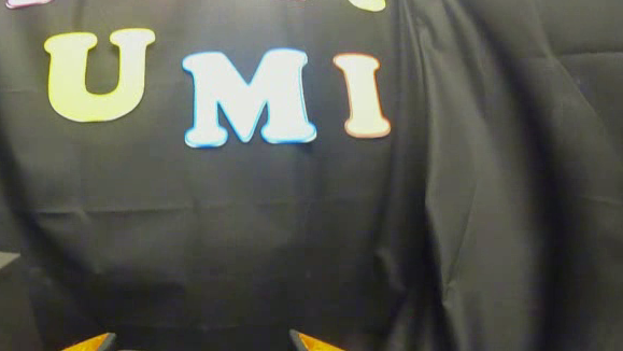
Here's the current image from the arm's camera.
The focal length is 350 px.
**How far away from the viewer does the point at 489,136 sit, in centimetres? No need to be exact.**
approximately 96 centimetres

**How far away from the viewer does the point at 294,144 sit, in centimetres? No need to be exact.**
approximately 101 centimetres

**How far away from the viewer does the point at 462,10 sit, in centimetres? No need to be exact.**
approximately 104 centimetres

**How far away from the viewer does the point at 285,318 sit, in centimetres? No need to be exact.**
approximately 99 centimetres

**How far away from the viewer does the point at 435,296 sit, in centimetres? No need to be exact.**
approximately 94 centimetres

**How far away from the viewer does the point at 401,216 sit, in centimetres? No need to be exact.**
approximately 111 centimetres

